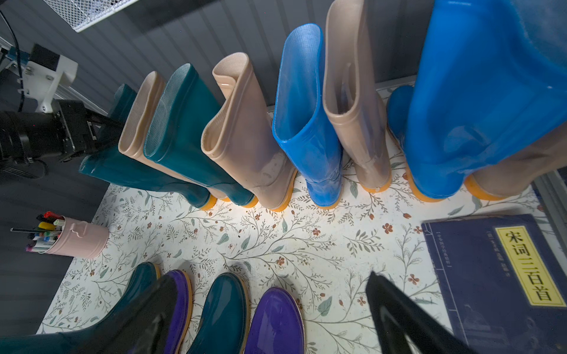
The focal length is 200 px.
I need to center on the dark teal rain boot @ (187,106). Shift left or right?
From what I can see, left.
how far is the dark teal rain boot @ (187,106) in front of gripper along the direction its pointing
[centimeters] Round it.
26 centimeters from the fingertips.
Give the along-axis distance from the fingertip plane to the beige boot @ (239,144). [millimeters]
About 180 millimeters, forward only.
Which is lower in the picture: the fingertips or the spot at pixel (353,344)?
In the picture, the spot at pixel (353,344) appears lower than the fingertips.
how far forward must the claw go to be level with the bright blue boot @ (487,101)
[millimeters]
139 millimeters.
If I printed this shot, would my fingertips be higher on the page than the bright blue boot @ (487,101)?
No.
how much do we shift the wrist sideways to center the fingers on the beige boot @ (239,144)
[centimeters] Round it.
My estimate is 5 centimeters left.
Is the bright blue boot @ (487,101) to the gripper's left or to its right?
Right, no doubt.
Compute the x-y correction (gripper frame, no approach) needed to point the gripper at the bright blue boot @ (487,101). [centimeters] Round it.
Move the gripper 20 centimeters right and 6 centimeters up.
